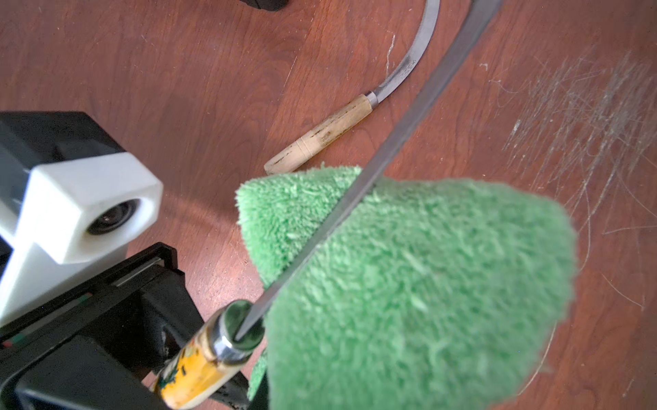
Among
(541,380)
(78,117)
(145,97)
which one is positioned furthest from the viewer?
(145,97)

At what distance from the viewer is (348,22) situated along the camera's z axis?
0.26 metres

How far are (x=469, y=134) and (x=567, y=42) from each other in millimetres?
123

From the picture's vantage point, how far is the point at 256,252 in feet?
0.22

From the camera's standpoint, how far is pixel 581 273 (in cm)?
22.3

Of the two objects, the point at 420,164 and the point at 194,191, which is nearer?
the point at 420,164

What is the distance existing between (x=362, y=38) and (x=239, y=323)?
28.5 cm

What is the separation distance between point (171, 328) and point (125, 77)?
33.4cm

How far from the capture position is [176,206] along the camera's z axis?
28.5cm

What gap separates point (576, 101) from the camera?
226 mm

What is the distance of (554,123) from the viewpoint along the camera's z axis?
22.8 centimetres

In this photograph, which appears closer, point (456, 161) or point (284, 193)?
point (284, 193)

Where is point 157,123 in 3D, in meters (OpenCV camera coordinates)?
(-0.203, -0.092, 0.293)

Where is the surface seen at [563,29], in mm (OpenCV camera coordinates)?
(244, -159, 228)

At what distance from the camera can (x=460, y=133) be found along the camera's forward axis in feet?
0.79

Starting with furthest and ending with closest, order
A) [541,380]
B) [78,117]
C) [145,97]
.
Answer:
1. [145,97]
2. [541,380]
3. [78,117]

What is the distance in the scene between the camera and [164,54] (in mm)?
294

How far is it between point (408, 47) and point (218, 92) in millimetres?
224

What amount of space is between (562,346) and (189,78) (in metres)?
0.49

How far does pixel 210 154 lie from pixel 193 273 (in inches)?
5.36

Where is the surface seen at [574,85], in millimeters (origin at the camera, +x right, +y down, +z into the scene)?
(253, -106, 226)

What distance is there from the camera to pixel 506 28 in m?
0.23
